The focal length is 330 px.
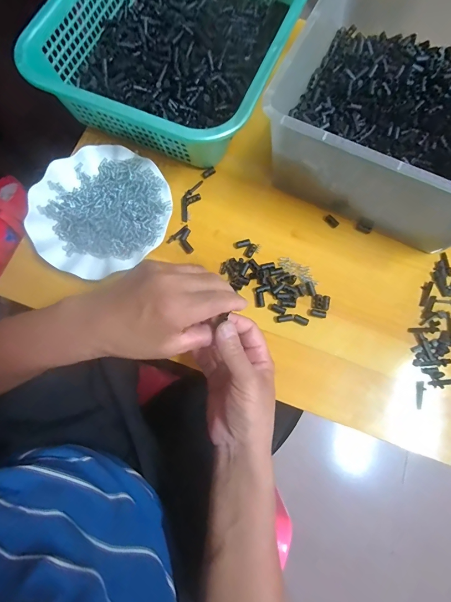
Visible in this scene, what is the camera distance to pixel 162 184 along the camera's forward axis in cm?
43.5

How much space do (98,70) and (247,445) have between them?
0.516 meters

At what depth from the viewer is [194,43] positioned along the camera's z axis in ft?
1.495

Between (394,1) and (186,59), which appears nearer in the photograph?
(186,59)

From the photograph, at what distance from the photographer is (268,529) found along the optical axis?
0.301m

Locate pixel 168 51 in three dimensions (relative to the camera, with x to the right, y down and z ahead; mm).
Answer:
(-79, -346, 453)

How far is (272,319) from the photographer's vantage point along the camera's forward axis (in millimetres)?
415

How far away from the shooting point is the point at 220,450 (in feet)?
0.997

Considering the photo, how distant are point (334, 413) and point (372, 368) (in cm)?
7.3

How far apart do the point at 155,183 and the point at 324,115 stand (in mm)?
237

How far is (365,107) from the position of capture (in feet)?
1.461

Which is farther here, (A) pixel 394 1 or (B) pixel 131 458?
(A) pixel 394 1

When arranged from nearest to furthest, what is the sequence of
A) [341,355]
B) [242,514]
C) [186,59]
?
[242,514] < [341,355] < [186,59]

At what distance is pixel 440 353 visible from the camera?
0.401 metres

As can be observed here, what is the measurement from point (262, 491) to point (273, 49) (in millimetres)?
490

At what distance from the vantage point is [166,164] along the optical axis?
472mm

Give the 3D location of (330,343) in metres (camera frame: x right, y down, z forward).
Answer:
(0.132, 0.053, 0.410)

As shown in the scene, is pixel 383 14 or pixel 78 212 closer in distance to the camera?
pixel 78 212

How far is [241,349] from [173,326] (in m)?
0.072

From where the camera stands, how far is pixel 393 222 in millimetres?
431

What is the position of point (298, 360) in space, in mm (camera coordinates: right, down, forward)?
(90, 74, 404)

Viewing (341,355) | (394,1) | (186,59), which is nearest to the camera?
(341,355)

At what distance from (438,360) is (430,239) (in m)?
0.155
